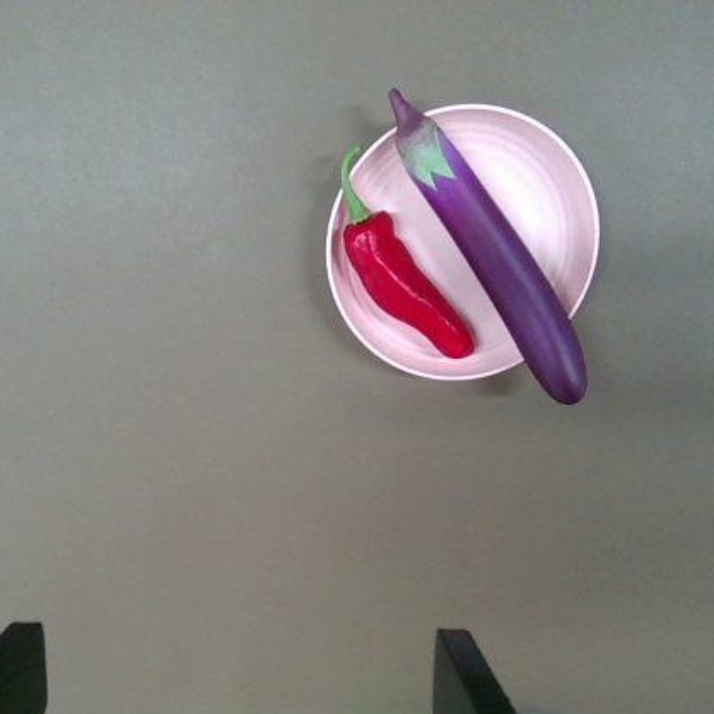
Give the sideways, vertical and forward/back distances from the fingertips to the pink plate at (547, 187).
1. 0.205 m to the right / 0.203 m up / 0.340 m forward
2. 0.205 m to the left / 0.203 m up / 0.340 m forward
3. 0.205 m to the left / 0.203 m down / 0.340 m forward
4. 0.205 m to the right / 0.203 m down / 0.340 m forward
1. 0.205 m to the right / 0.203 m up / 0.340 m forward
